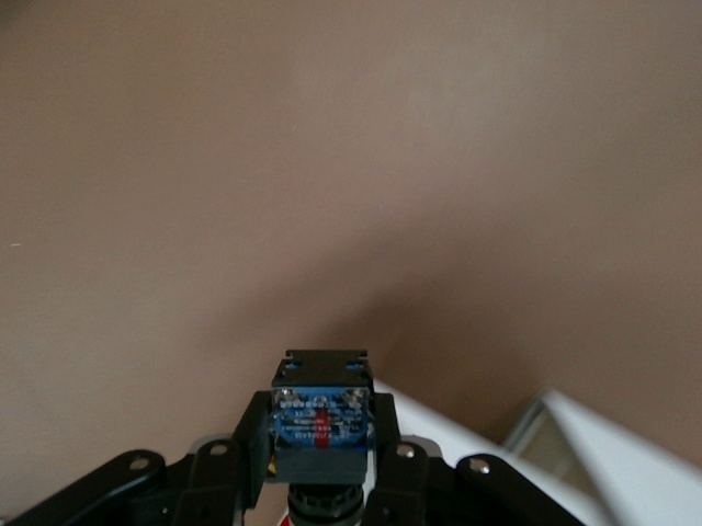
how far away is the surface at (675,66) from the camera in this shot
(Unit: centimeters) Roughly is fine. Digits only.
33
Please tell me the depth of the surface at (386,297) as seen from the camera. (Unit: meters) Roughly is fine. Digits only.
0.40
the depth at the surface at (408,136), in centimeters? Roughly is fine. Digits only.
37
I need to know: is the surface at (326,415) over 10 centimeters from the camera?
Yes
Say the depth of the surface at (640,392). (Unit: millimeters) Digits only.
387
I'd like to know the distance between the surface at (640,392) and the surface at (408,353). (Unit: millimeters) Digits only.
215
